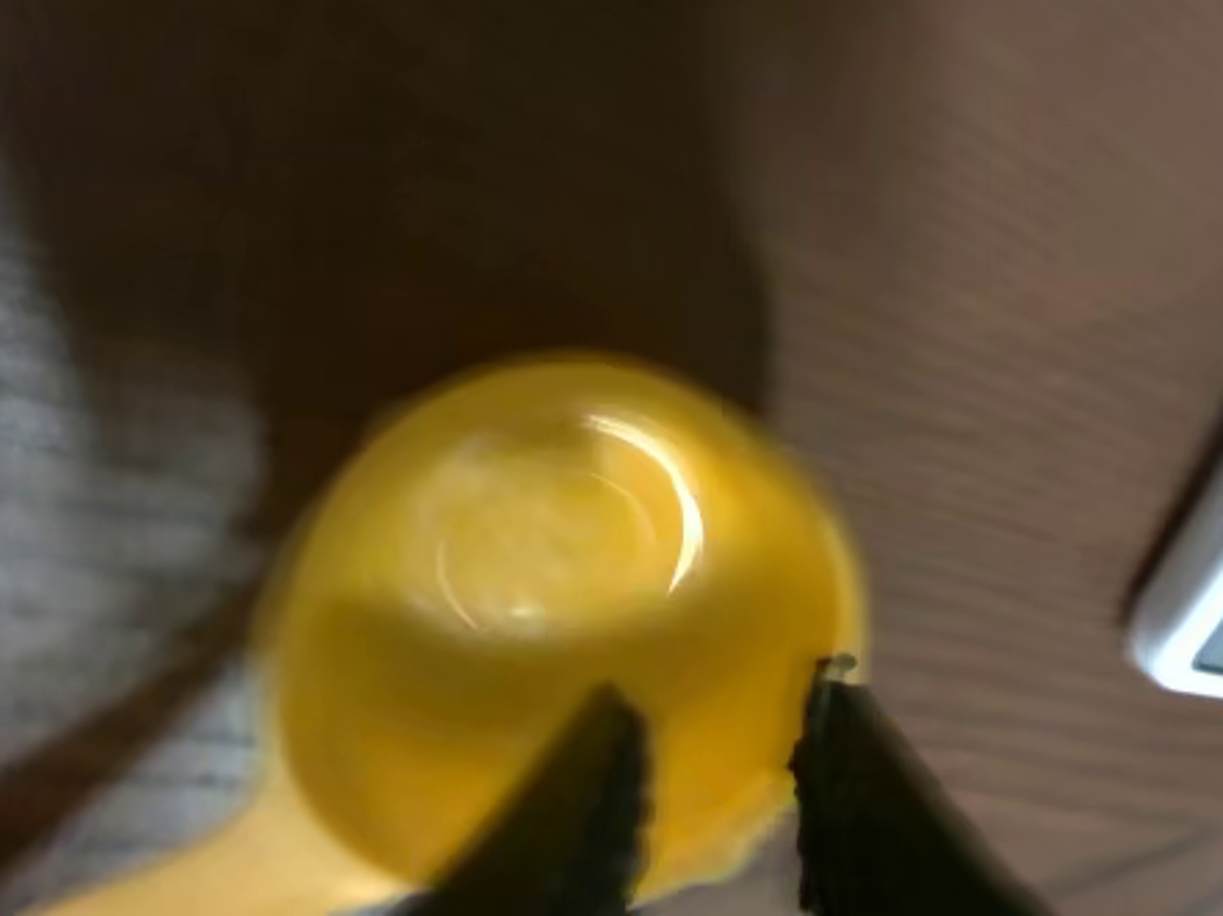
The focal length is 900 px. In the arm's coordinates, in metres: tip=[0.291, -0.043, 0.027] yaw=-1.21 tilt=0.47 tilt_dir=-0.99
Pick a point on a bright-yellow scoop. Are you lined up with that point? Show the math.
Bright-yellow scoop: at (565, 541)
Going straight down, the gripper lands at: (630, 610)
Offset right in the image ≈ -0.007 m
Offset up in the image ≈ 0.010 m
Image right, in the arm's axes = (cos(yaw), sin(yaw)) = (cos(-1.21), sin(-1.21)) = (0.353, -0.936)
Image up, in the arm's axes = (-sin(yaw), cos(yaw)) = (0.936, 0.353)
Move = offset right × image right + offset up × image up = -0.007 × (0.353, -0.936) + 0.010 × (0.936, 0.353) = (0.007, 0.010) m
New position = tip + move = (0.291, -0.043) + (0.007, 0.010) = (0.298, -0.033) m
Distance to move = √(0.007² + 0.010²) = 0.012 m
Lined up (within 0.02 m)? 0.012 < 0.02, so yes
